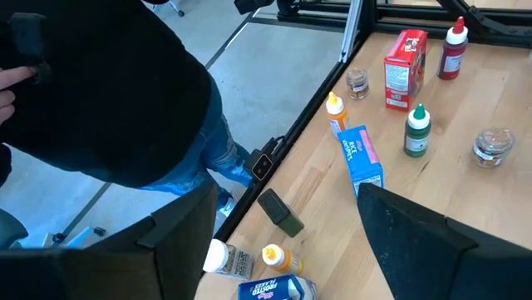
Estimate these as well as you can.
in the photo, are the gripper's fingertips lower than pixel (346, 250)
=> No
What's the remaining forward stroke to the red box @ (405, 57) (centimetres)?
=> 34.1 cm
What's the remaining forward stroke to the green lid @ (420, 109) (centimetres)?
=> 27.6 cm
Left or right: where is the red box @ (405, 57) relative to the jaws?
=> Right
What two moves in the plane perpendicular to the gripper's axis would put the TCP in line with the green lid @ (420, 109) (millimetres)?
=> Right: 206 mm, then down: 25 mm
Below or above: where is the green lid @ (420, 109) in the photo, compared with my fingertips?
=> Above
